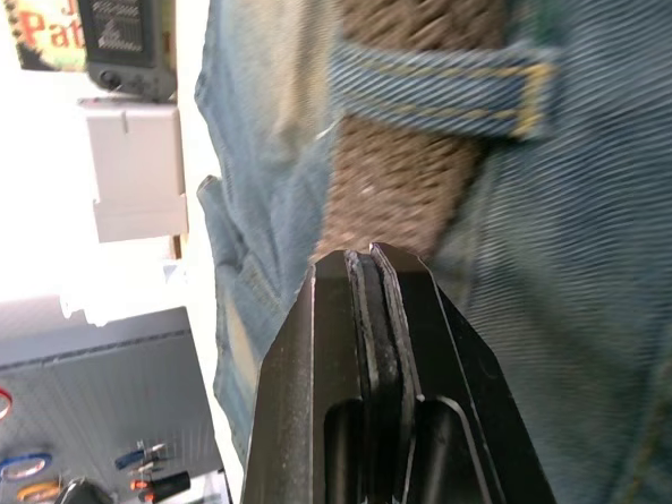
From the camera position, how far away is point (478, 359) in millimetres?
62

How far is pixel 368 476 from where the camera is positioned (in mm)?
61

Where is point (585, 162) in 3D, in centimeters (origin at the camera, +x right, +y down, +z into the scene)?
(4.4, -1.6, 7.8)

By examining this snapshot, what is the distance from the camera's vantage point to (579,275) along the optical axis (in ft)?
0.273

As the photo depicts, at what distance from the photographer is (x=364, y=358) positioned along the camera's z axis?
0.202 ft

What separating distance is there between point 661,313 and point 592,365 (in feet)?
0.057

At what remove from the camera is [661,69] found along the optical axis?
0.218ft

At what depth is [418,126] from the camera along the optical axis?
9.5 centimetres

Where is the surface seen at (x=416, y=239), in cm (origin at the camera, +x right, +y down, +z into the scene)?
(2.0, -0.3, 11.0)

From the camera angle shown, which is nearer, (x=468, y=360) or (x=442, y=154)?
(x=468, y=360)

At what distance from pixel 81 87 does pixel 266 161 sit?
1.598 ft

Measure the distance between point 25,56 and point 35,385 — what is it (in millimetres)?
660

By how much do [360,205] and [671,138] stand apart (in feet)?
0.220

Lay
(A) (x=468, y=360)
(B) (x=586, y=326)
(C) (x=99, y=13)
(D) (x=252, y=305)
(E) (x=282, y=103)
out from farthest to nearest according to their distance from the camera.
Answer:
(C) (x=99, y=13) → (D) (x=252, y=305) → (E) (x=282, y=103) → (B) (x=586, y=326) → (A) (x=468, y=360)

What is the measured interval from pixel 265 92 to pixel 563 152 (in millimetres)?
175

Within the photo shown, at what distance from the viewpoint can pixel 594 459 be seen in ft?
0.286

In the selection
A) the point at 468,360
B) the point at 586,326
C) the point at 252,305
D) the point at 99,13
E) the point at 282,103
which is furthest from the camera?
the point at 99,13

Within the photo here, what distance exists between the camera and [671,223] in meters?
0.070

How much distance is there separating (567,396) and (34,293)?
3.165ft

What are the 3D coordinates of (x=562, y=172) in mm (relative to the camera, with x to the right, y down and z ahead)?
(42, -15, 81)

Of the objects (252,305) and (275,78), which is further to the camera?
(252,305)

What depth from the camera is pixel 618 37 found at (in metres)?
0.070

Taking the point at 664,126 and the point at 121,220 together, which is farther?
the point at 121,220
